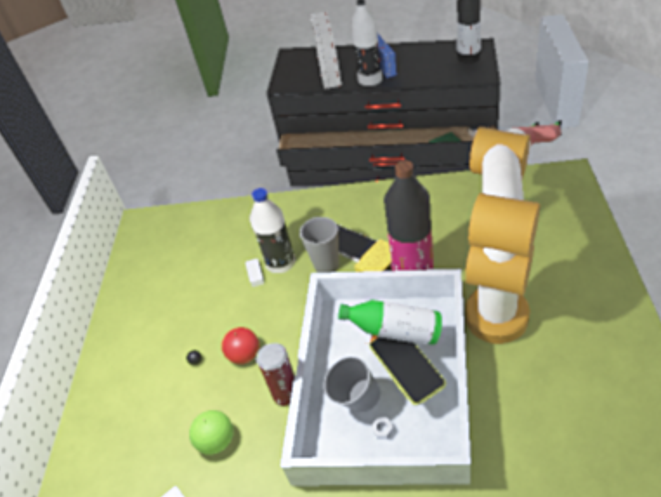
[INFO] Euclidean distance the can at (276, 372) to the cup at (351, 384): 6.0 inches
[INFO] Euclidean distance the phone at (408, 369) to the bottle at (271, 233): 16.1 inches
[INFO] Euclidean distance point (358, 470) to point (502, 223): 18.2 inches
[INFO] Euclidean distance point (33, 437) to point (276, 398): 16.1 inches
